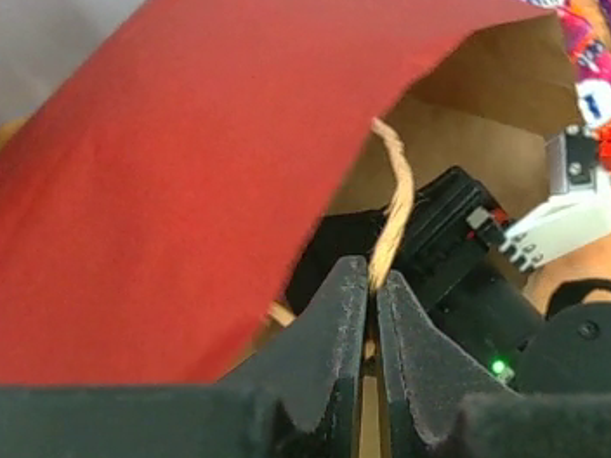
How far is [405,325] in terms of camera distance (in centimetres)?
10.6

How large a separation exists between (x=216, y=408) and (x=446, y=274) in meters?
0.27

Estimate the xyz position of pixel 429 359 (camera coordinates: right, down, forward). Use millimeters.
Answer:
(17, 18, 91)

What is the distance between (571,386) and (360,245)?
12.7cm

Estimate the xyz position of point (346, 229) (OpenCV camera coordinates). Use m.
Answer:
(0.020, 0.000, 0.323)

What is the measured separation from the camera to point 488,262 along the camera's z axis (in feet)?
1.00

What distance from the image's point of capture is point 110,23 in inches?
19.36

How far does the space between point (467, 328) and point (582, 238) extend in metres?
0.08

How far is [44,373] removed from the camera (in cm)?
29.0

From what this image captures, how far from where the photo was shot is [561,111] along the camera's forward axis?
0.32 metres

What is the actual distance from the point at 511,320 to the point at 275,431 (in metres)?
0.27

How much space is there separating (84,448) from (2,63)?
520 millimetres

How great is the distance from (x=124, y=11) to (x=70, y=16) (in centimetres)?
3.6

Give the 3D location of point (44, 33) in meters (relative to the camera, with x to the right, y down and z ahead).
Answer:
(-0.181, -0.136, 0.483)

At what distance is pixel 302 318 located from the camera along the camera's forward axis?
110 millimetres

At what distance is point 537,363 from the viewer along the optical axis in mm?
216

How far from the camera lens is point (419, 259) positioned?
29.3 centimetres

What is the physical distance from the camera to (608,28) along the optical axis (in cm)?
49.7
